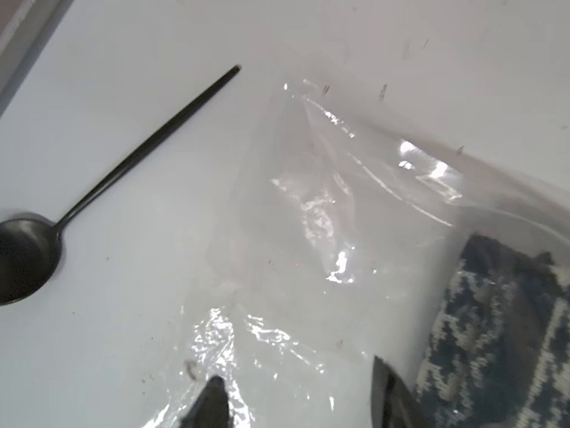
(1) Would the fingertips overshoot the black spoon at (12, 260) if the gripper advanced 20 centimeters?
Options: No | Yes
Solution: Yes
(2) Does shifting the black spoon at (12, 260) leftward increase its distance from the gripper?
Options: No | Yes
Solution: Yes
